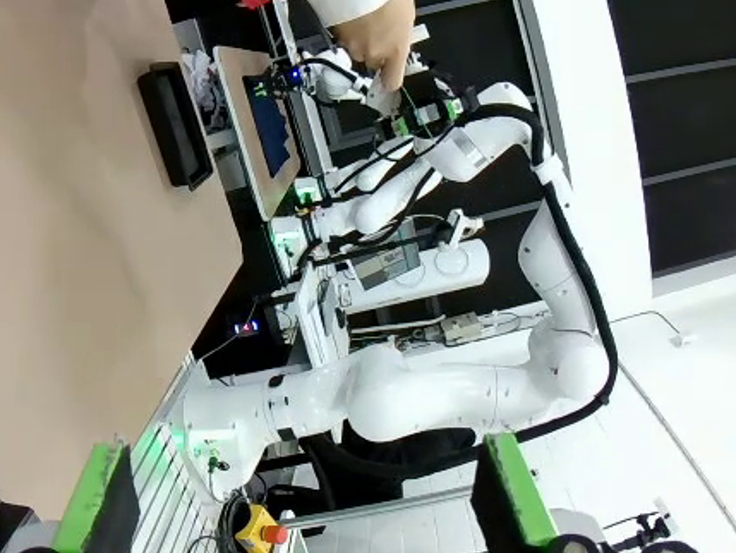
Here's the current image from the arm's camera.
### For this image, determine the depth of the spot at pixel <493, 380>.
Its depth is about 96.1 centimeters.

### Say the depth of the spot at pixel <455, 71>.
Approximately 468.6 centimeters.

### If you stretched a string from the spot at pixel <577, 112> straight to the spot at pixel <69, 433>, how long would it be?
About 477.3 centimeters.

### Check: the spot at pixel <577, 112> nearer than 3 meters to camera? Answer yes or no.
No

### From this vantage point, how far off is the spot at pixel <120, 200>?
Approximately 66.3 centimeters.

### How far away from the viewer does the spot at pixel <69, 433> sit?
About 45.8 centimeters.

